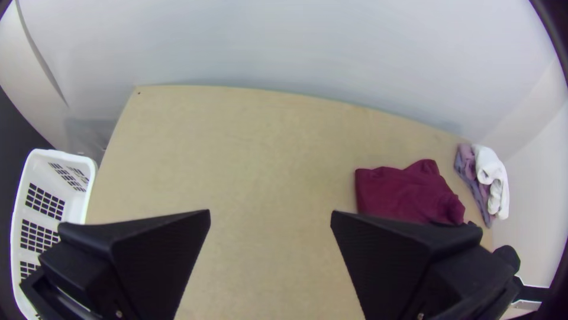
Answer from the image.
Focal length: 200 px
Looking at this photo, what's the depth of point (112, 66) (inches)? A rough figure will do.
Approximately 14 inches
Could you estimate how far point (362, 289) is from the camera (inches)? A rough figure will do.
Approximately 3 inches
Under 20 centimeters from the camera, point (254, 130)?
No
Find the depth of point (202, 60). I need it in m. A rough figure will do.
Approximately 0.40 meters
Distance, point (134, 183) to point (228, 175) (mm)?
Approximately 190 millimeters
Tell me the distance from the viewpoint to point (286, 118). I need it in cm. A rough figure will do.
Approximately 43 centimeters
